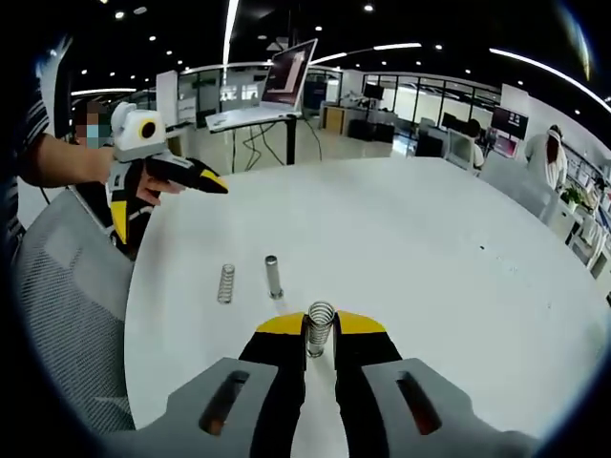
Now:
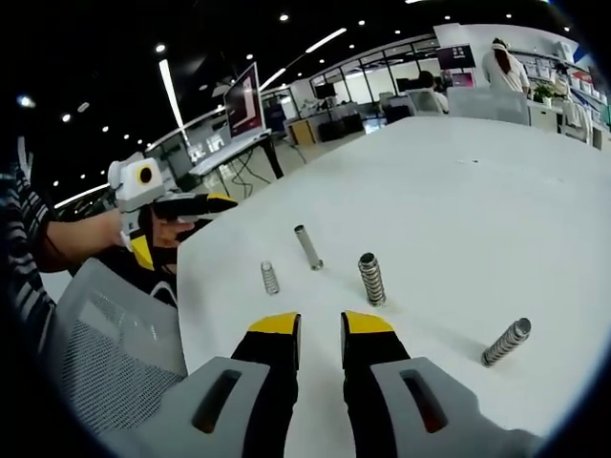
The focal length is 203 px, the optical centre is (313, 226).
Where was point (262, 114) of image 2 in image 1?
[299, 92]
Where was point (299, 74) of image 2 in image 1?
[357, 65]
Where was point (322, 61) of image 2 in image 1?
[384, 63]
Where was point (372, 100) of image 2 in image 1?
[413, 120]
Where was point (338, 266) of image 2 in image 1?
[294, 306]
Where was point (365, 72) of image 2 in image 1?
[418, 91]
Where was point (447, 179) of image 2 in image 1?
[444, 256]
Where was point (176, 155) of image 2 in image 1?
[208, 87]
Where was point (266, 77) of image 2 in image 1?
[324, 55]
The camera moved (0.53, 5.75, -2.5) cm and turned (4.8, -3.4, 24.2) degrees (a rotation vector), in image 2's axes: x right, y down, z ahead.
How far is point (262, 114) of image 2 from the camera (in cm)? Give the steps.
In image 1: (299, 92)
Lens distortion: too large to triangulate
Depth by eye ≈ 54.7 cm
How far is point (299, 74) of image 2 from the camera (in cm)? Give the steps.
In image 1: (357, 65)
Lens distortion: too large to triangulate
Depth by eye ≈ 465.0 cm
